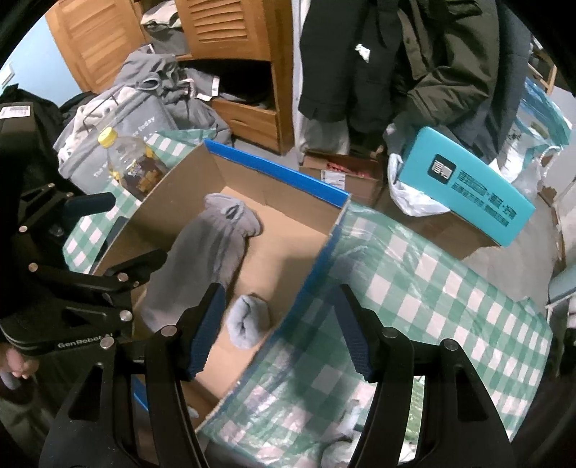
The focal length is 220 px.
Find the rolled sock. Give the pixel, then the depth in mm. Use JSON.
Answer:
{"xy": [248, 320], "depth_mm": 240}

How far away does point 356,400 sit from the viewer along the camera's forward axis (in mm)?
218

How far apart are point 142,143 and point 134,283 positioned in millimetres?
272

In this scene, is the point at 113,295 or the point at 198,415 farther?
the point at 198,415

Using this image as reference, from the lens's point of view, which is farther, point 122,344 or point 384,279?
point 384,279

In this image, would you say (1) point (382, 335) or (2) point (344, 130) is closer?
(1) point (382, 335)

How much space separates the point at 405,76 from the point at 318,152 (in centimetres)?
42.1

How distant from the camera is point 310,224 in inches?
12.47

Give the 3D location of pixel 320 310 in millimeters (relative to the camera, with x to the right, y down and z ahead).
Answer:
(53, 99, 268)

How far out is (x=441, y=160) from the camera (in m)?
0.328

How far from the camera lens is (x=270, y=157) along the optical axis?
35.58 inches

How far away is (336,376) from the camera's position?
0.766ft

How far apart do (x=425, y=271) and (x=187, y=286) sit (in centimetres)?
33.2

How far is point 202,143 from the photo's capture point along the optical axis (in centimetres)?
29.1

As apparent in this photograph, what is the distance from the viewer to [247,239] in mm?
332

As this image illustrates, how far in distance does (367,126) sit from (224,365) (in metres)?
0.541

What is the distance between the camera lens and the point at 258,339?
23.8cm

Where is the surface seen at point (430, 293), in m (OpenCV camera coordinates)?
(0.226, 0.091, 0.266)
